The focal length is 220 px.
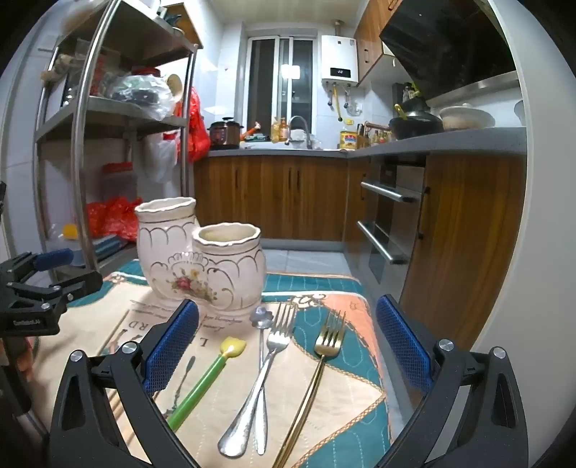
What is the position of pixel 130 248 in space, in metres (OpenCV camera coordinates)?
(-0.473, 0.030, 0.538)

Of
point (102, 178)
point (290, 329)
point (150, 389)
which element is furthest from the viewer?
point (102, 178)

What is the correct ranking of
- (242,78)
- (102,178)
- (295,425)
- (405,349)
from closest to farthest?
1. (405,349)
2. (295,425)
3. (102,178)
4. (242,78)

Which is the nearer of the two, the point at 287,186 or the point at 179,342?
the point at 179,342

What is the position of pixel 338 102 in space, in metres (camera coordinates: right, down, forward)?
(0.488, -1.315, 1.828)

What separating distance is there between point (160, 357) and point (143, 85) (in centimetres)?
72.3

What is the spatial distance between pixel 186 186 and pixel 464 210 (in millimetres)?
966

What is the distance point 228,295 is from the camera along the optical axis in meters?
0.234

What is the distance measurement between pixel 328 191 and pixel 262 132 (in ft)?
3.503

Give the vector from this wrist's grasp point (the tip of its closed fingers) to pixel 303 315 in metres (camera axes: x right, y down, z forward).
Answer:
(0.017, 0.059, 0.133)

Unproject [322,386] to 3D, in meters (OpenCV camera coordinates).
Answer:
(0.029, 0.130, 0.161)

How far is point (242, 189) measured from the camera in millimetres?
1634

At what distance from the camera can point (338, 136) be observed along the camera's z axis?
6.341 ft

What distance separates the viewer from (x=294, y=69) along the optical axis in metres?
1.863

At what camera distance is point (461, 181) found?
359 mm

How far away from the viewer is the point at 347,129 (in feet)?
5.754

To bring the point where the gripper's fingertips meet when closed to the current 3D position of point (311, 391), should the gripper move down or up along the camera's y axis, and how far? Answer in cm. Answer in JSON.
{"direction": "down", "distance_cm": 9.4}

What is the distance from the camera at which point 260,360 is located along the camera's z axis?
7.55 inches

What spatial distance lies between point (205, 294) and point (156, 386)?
0.191 meters

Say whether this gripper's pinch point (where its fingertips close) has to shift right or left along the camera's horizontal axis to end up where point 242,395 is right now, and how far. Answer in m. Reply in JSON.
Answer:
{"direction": "left", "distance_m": 0.040}

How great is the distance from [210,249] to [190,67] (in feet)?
3.087

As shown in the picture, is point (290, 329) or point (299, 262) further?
point (299, 262)

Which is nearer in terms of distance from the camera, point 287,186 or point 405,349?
point 405,349

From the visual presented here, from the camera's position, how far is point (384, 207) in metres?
0.853

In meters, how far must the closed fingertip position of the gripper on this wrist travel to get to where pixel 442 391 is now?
0.099

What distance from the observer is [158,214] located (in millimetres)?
215

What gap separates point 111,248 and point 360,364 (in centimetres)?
65.1
